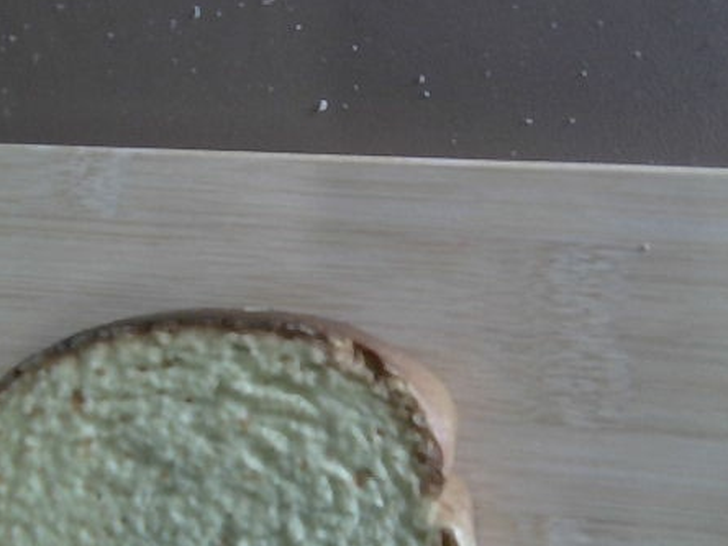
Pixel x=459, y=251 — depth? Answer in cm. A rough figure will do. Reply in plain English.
About 15 cm.
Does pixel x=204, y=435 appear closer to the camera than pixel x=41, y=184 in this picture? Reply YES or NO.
YES
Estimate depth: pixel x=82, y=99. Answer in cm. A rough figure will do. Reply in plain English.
Looks like 19 cm.
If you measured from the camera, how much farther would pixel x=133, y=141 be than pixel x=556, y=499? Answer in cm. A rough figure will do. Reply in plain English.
Pixel x=133, y=141 sits 5 cm further back.
